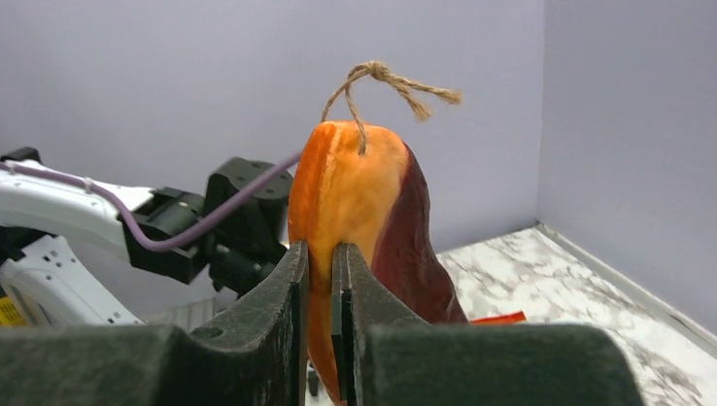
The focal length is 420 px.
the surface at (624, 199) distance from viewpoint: 0.741 m
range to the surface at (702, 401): 0.548 m
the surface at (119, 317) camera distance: 0.512 m
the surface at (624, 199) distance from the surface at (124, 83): 0.858 m
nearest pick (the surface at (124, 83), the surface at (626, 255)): The surface at (124, 83)
